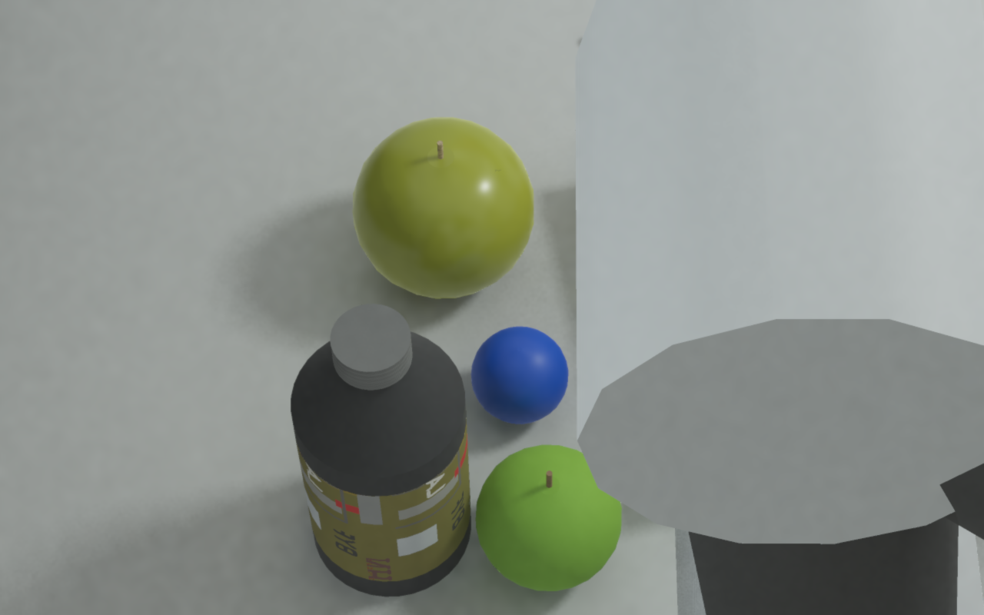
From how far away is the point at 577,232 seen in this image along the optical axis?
52.8 centimetres

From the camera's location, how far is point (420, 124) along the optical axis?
941 mm

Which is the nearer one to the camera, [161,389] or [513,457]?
[513,457]

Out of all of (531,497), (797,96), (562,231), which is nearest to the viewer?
(797,96)

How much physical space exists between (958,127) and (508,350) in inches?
16.97

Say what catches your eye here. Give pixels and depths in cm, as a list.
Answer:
- bottle [383, 454]: 80.0 cm

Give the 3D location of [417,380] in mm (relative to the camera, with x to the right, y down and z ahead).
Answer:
(-28, 28, 799)

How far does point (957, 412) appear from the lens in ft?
1.585

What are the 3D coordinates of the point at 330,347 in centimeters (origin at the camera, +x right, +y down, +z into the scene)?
(-6.3, 1.5, 82.0)

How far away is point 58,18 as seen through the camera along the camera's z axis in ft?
3.512

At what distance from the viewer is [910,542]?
59.4 centimetres

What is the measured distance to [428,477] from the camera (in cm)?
81.7

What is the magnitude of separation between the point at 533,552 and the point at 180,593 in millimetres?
156

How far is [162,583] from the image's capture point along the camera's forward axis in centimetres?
89.6

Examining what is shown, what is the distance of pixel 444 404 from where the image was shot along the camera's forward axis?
81.0 cm

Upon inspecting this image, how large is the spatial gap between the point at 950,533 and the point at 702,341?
0.655 feet

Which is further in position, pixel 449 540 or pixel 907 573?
pixel 449 540

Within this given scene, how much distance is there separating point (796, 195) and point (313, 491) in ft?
1.342
